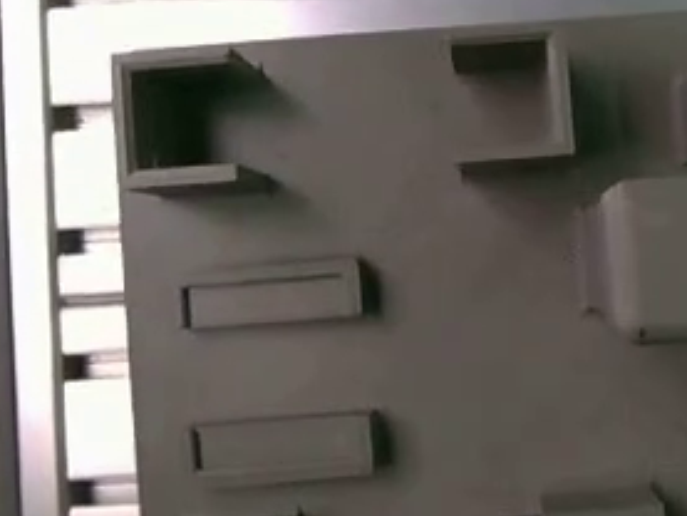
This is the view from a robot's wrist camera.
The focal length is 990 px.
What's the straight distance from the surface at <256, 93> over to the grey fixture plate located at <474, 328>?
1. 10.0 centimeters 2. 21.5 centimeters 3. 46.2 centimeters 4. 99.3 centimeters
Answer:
1
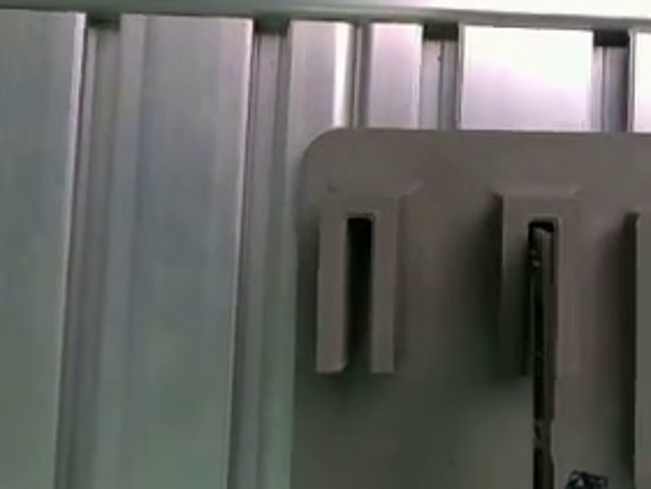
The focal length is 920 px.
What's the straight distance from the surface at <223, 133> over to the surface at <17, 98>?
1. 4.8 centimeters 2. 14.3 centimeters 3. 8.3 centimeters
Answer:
1
